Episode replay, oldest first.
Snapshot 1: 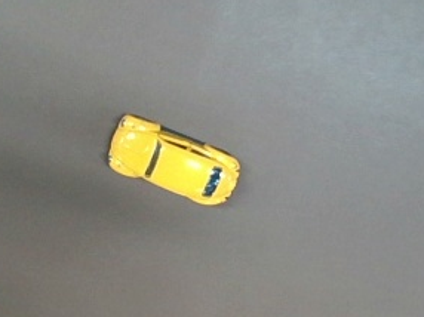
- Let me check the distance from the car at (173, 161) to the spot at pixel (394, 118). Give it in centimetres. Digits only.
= 18.2
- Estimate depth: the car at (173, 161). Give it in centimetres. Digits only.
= 43.3
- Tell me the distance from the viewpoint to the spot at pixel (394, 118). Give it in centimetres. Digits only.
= 46.5
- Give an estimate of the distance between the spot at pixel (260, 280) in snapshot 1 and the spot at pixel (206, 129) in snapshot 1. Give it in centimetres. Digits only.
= 13.8
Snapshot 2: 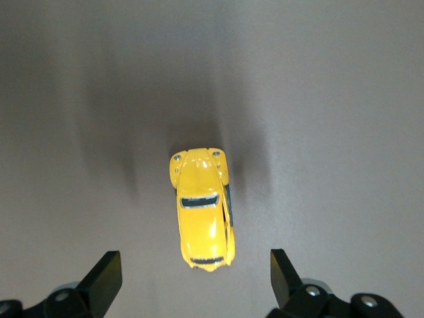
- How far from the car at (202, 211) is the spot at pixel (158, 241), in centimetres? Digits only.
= 7.6
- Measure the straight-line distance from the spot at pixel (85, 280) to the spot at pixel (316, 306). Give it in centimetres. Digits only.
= 9.8
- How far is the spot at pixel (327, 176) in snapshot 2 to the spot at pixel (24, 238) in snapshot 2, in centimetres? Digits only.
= 27.0
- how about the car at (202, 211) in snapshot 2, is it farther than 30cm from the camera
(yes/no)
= no
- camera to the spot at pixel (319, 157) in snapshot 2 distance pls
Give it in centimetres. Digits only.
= 20.7
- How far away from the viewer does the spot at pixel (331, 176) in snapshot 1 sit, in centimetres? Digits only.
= 47.4
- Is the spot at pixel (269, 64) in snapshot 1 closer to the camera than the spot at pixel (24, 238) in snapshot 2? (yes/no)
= no
